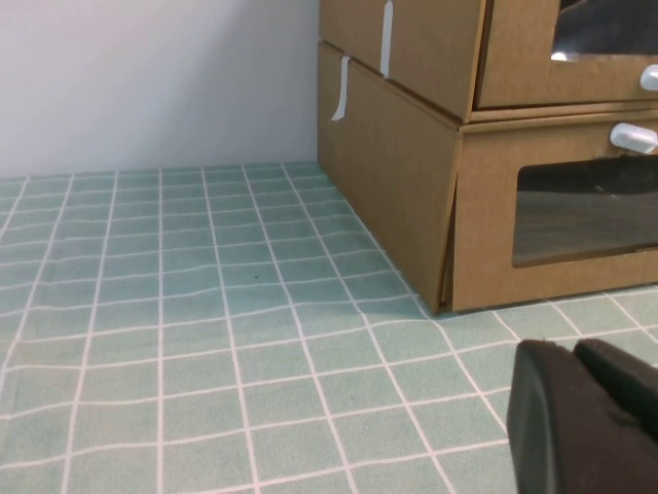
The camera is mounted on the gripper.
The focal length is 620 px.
* **camera-nearest of point (294, 252) and point (392, 394):** point (392, 394)
* **the checked cloth near (206, 340) distance from lens (cm):** 41.3
* **estimated depth of point (213, 106) (cm):** 65.6
* **Euclidean distance the checked cloth near (206, 340) to the shoe box near (535, 51) (cm):** 27.0
